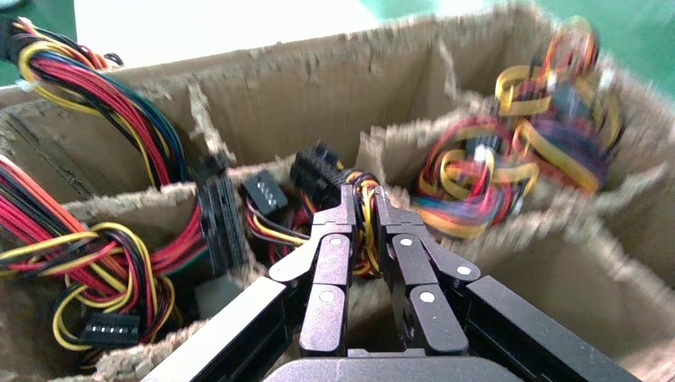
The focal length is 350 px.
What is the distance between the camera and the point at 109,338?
16.8 centimetres

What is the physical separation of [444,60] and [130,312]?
0.264m

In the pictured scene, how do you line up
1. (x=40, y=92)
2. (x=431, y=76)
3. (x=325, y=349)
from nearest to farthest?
(x=325, y=349), (x=40, y=92), (x=431, y=76)

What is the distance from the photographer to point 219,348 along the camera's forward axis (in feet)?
0.243

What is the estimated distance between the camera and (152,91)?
0.212 meters

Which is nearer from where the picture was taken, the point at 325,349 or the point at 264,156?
the point at 325,349

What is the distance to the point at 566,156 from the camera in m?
0.203

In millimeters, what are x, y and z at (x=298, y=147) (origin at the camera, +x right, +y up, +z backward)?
(-35, 41, -302)

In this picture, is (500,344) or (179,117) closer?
(500,344)

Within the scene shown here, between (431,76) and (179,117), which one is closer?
(179,117)

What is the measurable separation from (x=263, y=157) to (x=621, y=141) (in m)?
0.263

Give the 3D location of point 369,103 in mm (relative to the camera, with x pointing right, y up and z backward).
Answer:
(26, 78, -296)

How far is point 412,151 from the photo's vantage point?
225 mm

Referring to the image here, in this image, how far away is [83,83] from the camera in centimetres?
18.5

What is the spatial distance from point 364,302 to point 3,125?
0.715ft

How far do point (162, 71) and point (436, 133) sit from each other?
0.570 feet

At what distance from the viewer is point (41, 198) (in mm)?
154

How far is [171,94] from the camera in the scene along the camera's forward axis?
0.217 m

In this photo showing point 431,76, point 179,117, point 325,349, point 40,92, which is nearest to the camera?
point 325,349

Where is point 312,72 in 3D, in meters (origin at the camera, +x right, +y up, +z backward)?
(-0.020, 0.088, -0.251)

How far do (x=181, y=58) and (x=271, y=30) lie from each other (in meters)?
0.529

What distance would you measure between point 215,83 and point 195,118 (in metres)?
0.032

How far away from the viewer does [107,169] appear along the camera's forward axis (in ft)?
0.792
